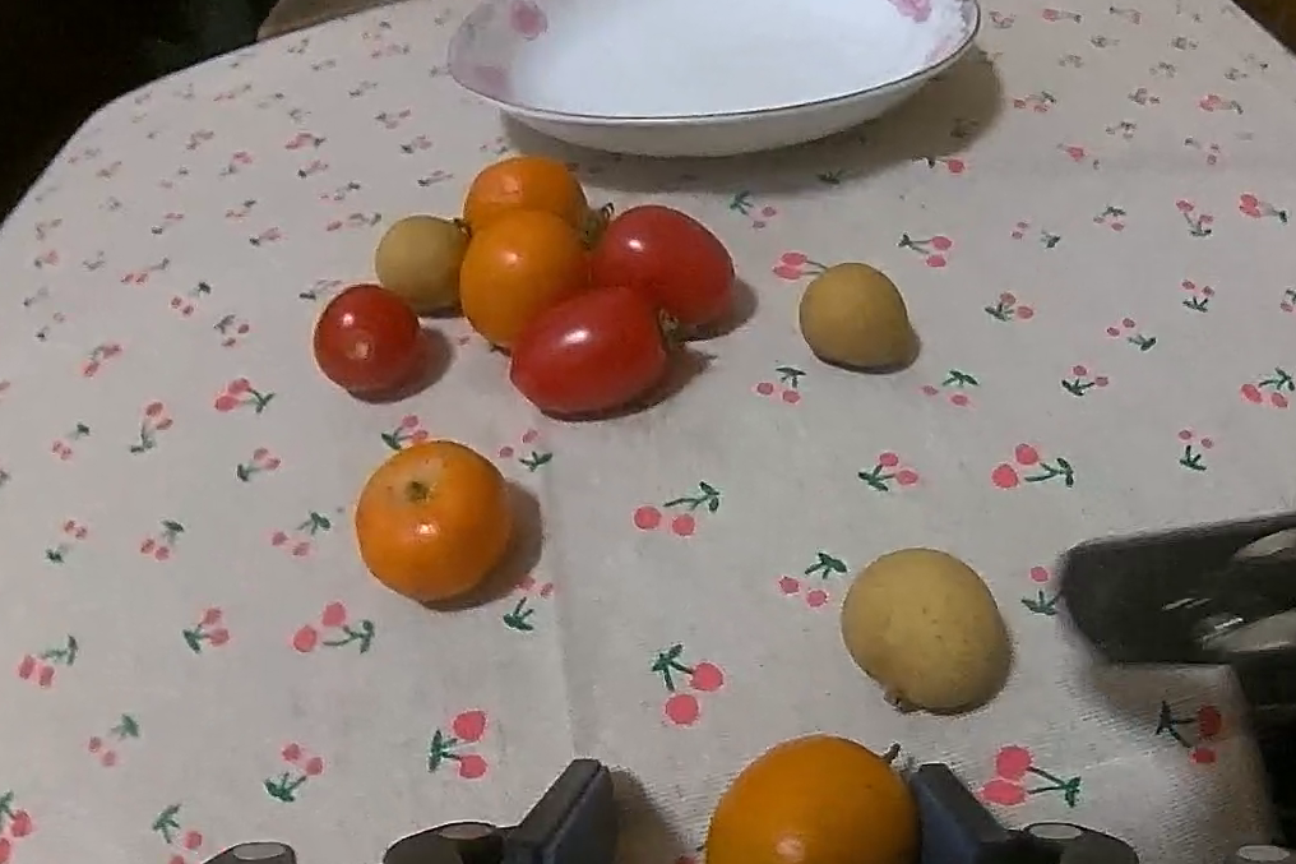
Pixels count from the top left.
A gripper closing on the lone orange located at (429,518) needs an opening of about 1.3 in.
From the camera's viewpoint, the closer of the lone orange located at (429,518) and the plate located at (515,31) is the lone orange.
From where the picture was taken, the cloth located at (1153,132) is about 11.8 in away.
